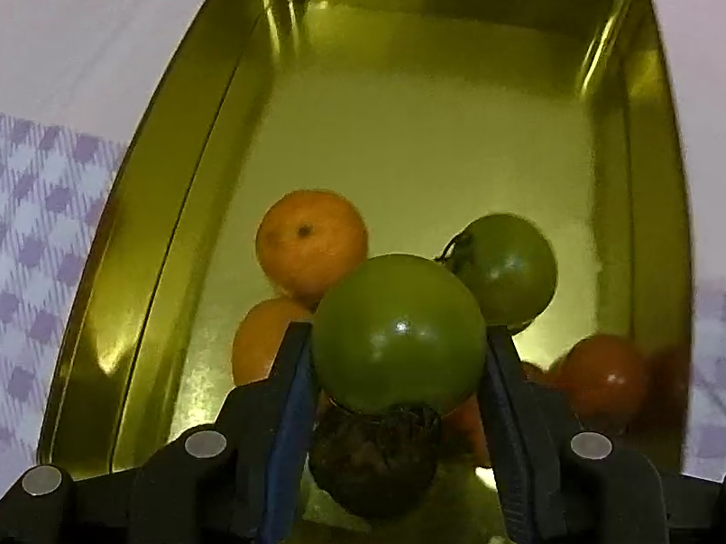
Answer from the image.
To fit around the green fruit at (399, 334), the fingers should spread 3 centimeters.
